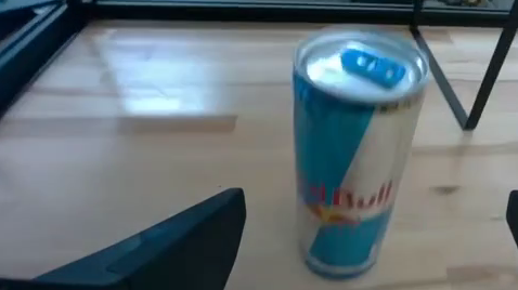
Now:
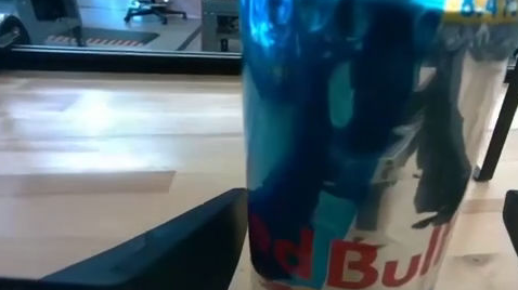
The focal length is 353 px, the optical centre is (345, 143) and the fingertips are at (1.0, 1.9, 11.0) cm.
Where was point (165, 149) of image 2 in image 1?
[227, 97]
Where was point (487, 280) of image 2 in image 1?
[451, 204]
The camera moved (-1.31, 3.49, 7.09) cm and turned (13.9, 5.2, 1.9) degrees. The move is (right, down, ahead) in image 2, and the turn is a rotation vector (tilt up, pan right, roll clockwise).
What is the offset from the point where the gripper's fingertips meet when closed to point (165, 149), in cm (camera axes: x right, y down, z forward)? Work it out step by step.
In image 1: (227, 97)
Lens distortion: small
Without the rotation = (227, 97) rotated by (-13.9, -5.2, -1.9) degrees = (190, 188)
Shift in y = 188 − 149 = 39 px
Pixels from centre = 188 − 143 = 45 px
Depth = (focal length × move down − pixels from centre × move ahead) / shift = (353 × 3.49 − 45 × 7.09) / 39 = (1231.97 − 319.05) / 39 = 912.92 / 39 = 23.4 cm
Right of the camera ≈ -12.1 cm
Down from the camera ≈ 0.5 cm
From the fingertips = (right, down, depth) − fingertips = (-12.1, 0.5, 23.4) − (1.0, 1.9, 11.0) = (-13.1, -1.4, 12.4) cm
If I closed now, would that point be between the fingertips? no
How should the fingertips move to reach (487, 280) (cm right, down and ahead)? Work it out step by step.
In image 1: (451, 204)
Lens distortion: small
Without the rotation = (451, 204) rotated by (-13.9, -5.2, -1.9) degrees = (427, 292)
Shift in x = 427 − 487 = -60 px
Pixels from centre = 427 − 345 = 82 px
Depth = (focal length × move right − pixels from centre × move ahead) / shift = (353 × (-1.31) − 82 × 7.09) / (-60) = (-462.43 − 581.38) / (-60) = -1043.81 / (-60) = 17.4 cm
Right of the camera = (x − centre x) × depth / focal length = (487 − 345) × 17.4 / 353 = 7.0 cm
Down from the camera = (y − centre y) × depth / focal length = (280 − 143) × 17.4 / 353 = 6.8 cm
From the fingertips = (right, down, depth) − fingertips = (7.0, 6.8, 17.4) − (1.0, 1.9, 11.0) = (6.0, 4.9, 6.4) cm
If I closed now, would that point be between the fingertips? no
